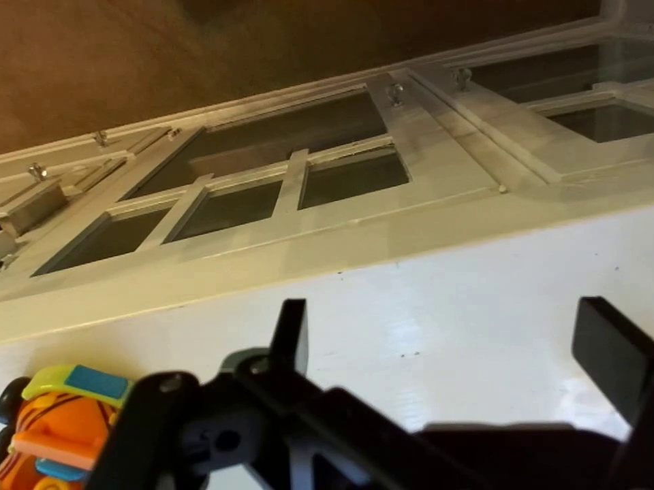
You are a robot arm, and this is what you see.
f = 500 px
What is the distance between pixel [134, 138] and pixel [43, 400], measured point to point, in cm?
approx. 96.3 centimetres

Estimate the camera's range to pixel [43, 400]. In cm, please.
approx. 29.0 centimetres

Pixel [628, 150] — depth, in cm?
approx. 38.5 centimetres

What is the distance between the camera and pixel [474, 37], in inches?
approx. 50.0 inches

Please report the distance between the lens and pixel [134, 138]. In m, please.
approx. 1.153 metres

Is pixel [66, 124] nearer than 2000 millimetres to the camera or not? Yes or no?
yes

